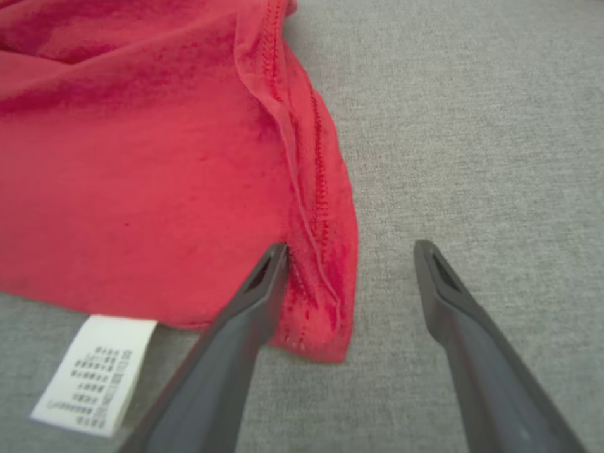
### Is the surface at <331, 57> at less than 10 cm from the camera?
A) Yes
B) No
B) No

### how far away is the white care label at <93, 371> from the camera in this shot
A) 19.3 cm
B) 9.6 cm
B) 9.6 cm

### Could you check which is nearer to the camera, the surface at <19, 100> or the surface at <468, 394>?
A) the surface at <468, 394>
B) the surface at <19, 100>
A) the surface at <468, 394>

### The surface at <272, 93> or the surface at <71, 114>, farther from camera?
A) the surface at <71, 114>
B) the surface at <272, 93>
A) the surface at <71, 114>

